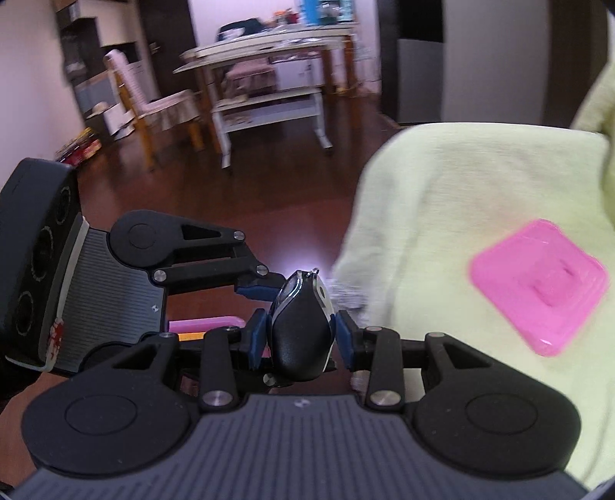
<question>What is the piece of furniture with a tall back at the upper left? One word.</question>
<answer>Chair</answer>
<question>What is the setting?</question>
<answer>It is an indoor room with a dark reddish-brown floor and furniture.</answer>
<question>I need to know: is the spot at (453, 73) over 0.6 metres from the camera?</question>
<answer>Yes</answer>
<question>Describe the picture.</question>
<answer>A black gripper holds a small dark, shiny object between its fingertips, beside a pale cloth-covered surface with a flat pink item on it, with furniture in the background.</answer>
